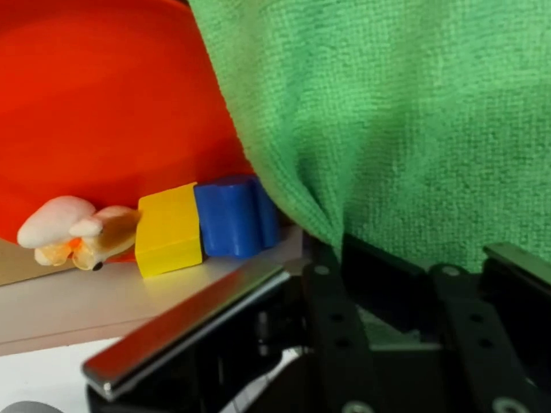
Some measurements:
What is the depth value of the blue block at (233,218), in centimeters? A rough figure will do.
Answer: 23 centimeters
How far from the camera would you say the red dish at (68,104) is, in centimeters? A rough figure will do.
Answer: 21 centimeters
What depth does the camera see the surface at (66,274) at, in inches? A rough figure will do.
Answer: 12 inches
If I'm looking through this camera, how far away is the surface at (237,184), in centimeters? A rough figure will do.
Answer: 22 centimeters
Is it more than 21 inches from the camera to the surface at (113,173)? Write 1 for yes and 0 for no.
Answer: 0
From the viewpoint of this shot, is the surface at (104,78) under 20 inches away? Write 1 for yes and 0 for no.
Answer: 1
